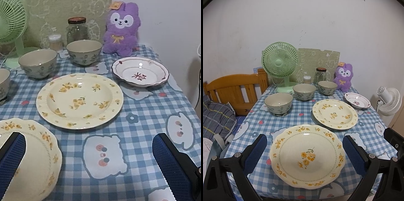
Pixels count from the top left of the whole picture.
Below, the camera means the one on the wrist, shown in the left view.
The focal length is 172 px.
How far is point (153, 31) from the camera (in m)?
0.72
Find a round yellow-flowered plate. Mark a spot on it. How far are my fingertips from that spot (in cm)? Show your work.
Where the fingertips would meet: pixel (90, 134), depth ~ 12.9 cm
Round yellow-flowered plate: pixel (79, 100), depth ~ 43.6 cm
Forward = object depth - fingertip depth = 43.6 - 12.9 = 30.7 cm
Right of the fingertips ~ -2.4 cm
Down from the fingertips ~ -0.3 cm
Distance = sqrt(forward**2 + right**2 + down**2) = sqrt(30.7**2 + (-2.4)**2 + (-0.3)**2) = 30.8 cm
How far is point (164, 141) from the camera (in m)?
0.10
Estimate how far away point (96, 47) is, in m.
0.60
